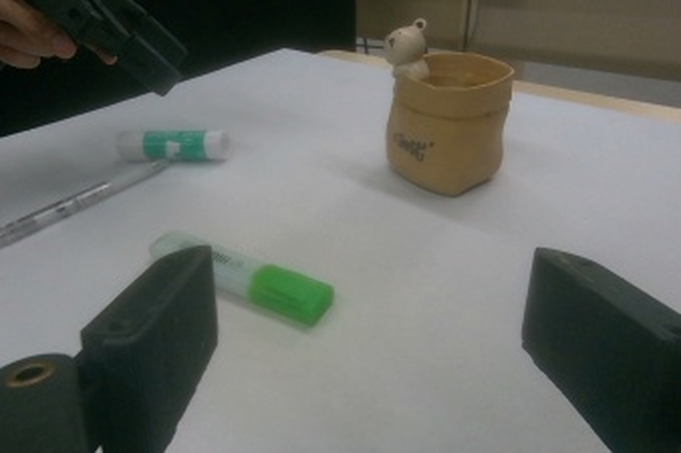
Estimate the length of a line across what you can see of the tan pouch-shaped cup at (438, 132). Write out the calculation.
Physical span ≈ 10.1 cm
Endpoints: (430, 189), (451, 54)
Span in pixels = √((451 − 430)² + (189 − 54)²) = 137 px
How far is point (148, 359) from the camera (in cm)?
6.8
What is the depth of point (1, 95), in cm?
80.2
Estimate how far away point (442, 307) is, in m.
0.23
